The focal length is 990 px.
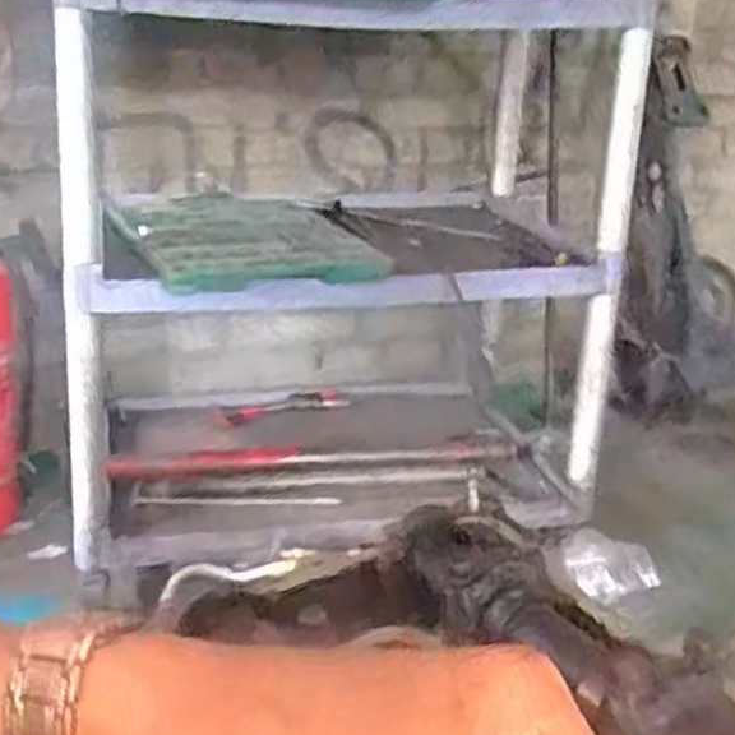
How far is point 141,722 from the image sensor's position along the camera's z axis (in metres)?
0.23

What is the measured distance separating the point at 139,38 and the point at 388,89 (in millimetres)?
499

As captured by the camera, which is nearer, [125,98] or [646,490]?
[125,98]

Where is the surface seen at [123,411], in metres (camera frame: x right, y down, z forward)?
(-0.386, 0.069, 1.566)

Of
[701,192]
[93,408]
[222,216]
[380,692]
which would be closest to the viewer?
[380,692]

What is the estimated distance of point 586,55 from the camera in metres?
1.86

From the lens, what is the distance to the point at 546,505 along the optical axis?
54.39 inches

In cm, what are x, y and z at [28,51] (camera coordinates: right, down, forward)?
(-48.0, -44.7, 136.7)

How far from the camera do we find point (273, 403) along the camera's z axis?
5.333ft

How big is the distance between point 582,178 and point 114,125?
3.127 ft

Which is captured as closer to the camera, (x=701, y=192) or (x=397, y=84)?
(x=397, y=84)

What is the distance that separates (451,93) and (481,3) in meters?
0.60

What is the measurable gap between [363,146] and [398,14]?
0.61 meters

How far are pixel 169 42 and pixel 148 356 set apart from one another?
0.55m

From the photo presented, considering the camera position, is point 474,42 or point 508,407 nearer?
point 474,42

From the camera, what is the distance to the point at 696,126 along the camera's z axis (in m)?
1.84

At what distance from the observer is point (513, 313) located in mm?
1937

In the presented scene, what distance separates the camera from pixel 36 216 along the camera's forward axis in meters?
1.50

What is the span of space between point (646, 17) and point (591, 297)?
0.36 meters

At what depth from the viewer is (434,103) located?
5.656 ft

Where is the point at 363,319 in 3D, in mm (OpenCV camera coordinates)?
(-8, -86, 1770)

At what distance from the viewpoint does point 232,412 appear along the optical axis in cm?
159.3

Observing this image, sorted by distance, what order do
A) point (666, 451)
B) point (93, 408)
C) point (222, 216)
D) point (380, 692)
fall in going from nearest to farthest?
point (380, 692)
point (93, 408)
point (222, 216)
point (666, 451)
